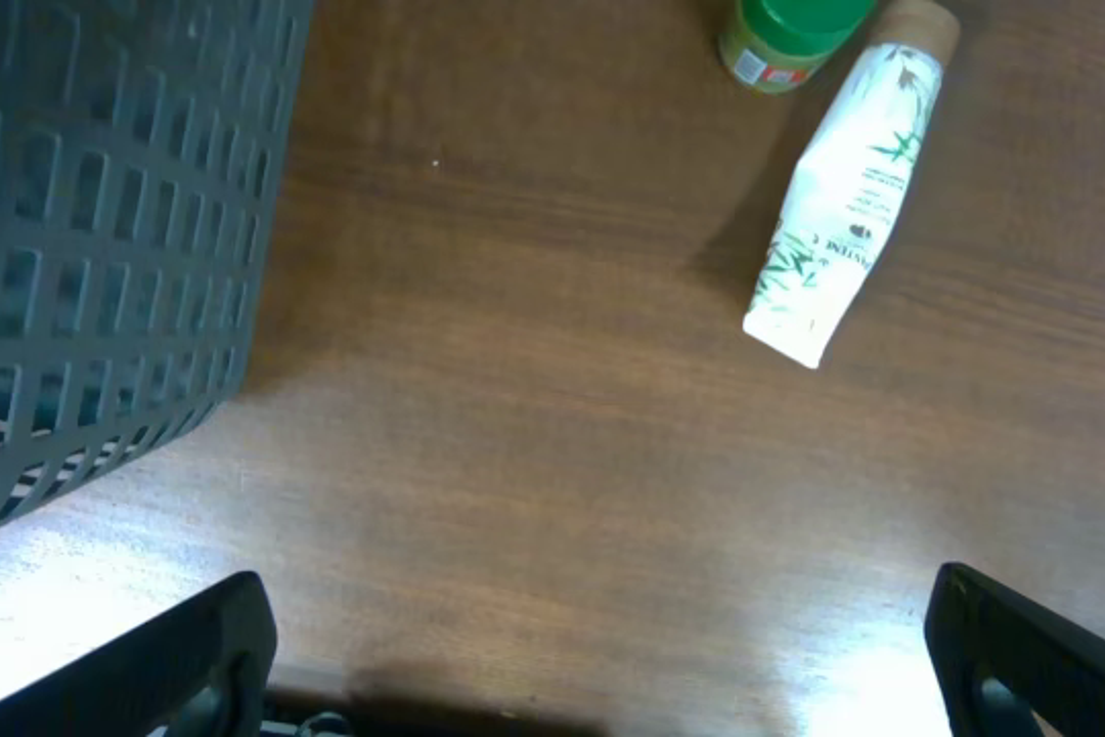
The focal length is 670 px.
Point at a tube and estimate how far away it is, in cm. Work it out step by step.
Position in the image: (860, 154)
Edges: (800, 157), (903, 197)
Size in pixels = √((903 - 800)² + (197 - 157)²) = 110 px
True size ≈ 6.4 cm
Depth = focal length × true size / size in pixels = 670 × 6.4 / 110 = 39.0 cm
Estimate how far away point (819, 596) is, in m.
0.433
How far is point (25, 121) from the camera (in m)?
0.192
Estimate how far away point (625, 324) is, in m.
0.420
